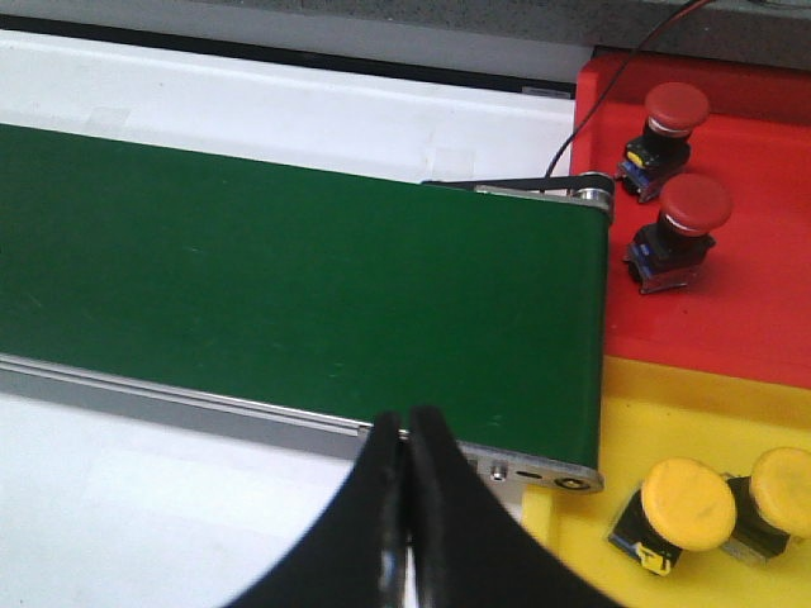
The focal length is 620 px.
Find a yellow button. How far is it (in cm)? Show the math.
Location: (688, 503)
Opposite edges: (659, 533), (717, 475)
Apparent size = √((717 - 659)² + (533 - 475)²) = 82 px
Real size ≈ 3.6 cm
Distance from the camera = focal length · real size / apparent size = 620 · 3.6 / 82 = 27.2 cm
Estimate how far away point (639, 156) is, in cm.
41.6
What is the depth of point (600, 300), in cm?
32.5
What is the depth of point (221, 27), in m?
0.529
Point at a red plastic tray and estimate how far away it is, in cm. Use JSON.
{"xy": [739, 323], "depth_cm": 38.9}
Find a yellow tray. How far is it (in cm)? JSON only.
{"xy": [663, 412], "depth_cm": 36.1}
